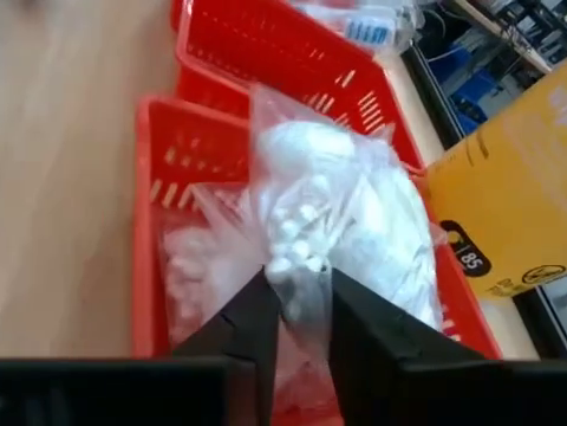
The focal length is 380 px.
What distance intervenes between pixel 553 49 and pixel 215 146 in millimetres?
3315

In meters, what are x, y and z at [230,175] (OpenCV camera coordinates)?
(-0.024, -0.017, 0.171)

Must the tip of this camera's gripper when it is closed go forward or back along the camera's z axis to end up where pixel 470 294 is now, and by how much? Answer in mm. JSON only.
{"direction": "forward", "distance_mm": 67}

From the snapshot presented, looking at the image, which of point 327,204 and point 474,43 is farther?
point 474,43

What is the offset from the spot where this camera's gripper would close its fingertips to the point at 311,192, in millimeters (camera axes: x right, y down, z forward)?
(4, -25, 4)

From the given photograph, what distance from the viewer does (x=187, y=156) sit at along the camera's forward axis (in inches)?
6.22

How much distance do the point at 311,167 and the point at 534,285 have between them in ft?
0.700

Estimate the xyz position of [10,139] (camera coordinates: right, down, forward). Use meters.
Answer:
(-0.109, -0.029, 0.145)

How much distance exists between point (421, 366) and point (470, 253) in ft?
0.741

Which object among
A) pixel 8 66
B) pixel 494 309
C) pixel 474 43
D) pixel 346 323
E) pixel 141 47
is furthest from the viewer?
pixel 474 43

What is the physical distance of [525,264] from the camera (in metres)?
0.245

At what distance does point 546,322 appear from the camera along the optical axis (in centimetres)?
30.0

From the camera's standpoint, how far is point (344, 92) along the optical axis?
30.5cm

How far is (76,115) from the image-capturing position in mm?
171

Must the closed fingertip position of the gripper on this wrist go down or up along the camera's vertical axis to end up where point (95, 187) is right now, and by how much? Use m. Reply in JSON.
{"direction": "up", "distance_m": 0.029}

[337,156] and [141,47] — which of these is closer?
[337,156]

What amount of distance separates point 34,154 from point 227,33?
161mm

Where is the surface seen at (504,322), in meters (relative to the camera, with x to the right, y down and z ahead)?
(0.161, 0.080, 0.286)

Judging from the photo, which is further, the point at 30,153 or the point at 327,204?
the point at 30,153

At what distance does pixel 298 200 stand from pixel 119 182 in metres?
0.091

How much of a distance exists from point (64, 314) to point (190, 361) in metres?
0.106

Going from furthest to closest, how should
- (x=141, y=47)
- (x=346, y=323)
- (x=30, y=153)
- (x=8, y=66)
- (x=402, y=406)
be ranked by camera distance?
(x=141, y=47) > (x=8, y=66) > (x=30, y=153) > (x=346, y=323) > (x=402, y=406)

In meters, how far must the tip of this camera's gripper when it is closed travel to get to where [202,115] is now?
0.078

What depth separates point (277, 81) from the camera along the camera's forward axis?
0.953 feet

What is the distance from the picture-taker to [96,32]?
21.7 cm

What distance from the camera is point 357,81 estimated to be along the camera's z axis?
299mm

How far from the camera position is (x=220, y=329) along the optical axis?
0.067 meters
